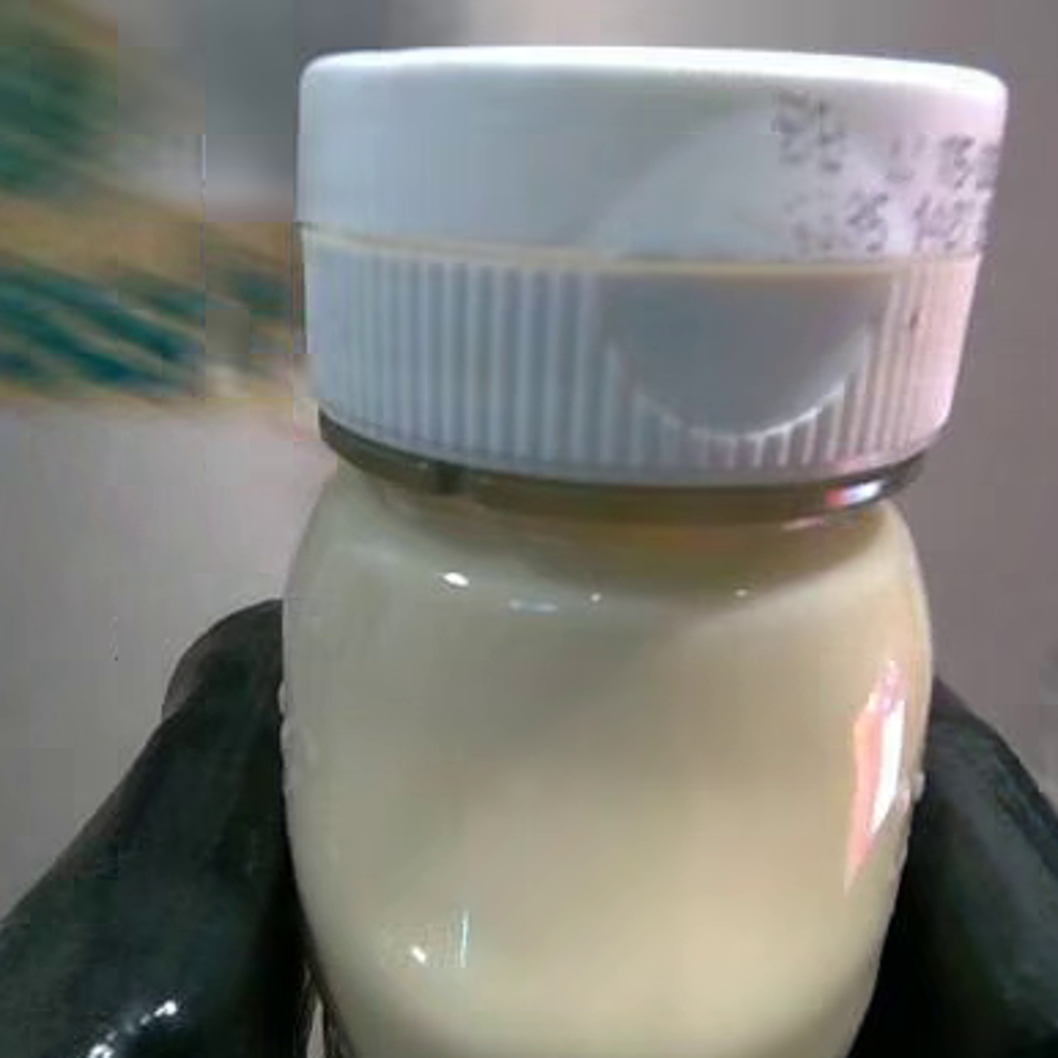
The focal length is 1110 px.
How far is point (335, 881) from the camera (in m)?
0.063
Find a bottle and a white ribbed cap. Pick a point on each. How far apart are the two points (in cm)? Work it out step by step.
Bottle: at (502, 760), depth ≈ 5.8 cm
White ribbed cap: at (587, 179), depth ≈ 5.4 cm
Gap in the image plane ≈ 2.9 cm
Depth gap = 5.8 - 5.4 = 0.4 cm
Distance = √(gap in the image plane² + depth gap²) = √(2.9² + 0.4²) = 2.9 cm
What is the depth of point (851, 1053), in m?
0.072
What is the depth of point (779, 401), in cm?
5.6
